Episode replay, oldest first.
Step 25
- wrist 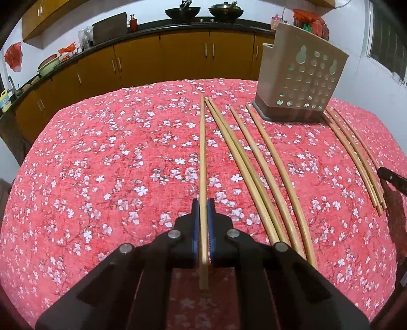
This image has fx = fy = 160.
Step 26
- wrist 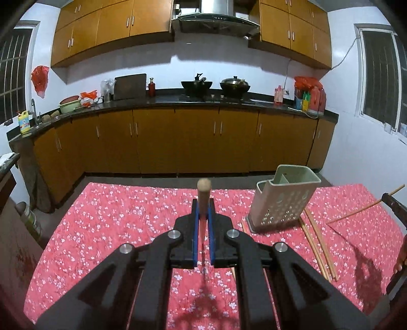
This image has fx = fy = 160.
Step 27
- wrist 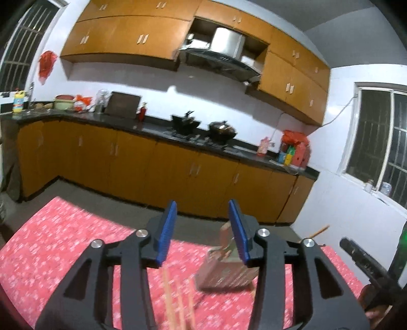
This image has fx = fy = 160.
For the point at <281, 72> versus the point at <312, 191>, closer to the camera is the point at <281, 72>.
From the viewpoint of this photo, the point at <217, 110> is 71.5 inches away.
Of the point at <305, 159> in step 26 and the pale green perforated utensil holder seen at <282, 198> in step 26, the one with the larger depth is the point at <305, 159> in step 26.
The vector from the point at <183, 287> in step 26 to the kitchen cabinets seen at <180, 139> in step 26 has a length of 50.6 inches.
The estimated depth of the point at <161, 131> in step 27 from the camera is 55.7 inches.
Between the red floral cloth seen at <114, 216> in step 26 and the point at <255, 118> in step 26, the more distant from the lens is the point at <255, 118> in step 26.
